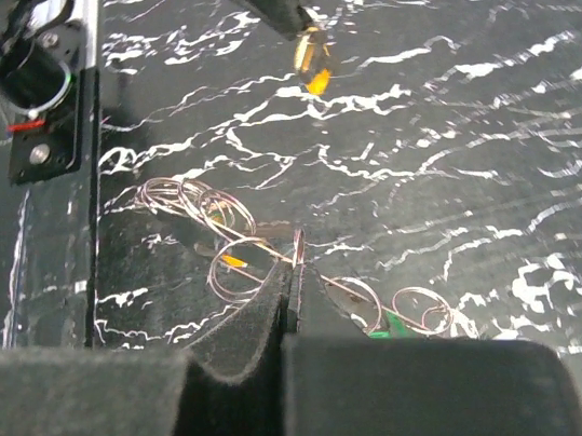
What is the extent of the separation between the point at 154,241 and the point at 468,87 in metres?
0.287

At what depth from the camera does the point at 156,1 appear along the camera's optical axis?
51.6 cm

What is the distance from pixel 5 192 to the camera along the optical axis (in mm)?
451

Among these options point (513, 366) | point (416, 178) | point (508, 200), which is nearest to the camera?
point (513, 366)

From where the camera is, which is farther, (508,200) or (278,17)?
(508,200)

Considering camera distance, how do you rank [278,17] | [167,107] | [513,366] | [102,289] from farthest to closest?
[167,107]
[102,289]
[278,17]
[513,366]

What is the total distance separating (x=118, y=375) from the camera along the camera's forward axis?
3.3 cm

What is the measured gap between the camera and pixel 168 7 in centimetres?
50.8

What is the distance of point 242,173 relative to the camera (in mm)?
397

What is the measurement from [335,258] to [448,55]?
20.6 centimetres

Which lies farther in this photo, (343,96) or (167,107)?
(167,107)

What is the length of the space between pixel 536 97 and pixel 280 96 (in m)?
0.214

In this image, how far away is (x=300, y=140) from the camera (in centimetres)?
39.6

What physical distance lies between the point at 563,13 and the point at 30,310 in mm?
513

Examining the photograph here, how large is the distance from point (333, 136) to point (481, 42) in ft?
0.505

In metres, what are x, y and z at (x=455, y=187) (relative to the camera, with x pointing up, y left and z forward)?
(0.023, -0.124, 0.346)

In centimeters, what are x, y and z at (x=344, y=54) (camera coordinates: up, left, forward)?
(14.9, -5.0, 42.4)

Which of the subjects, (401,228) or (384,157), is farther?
(384,157)

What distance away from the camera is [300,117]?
0.406 meters

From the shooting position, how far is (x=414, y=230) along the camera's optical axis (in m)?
0.341

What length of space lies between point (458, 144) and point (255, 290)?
194mm

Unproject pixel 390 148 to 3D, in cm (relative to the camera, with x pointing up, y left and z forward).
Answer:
(5.6, -8.0, 37.3)

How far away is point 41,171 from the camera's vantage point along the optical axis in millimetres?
445
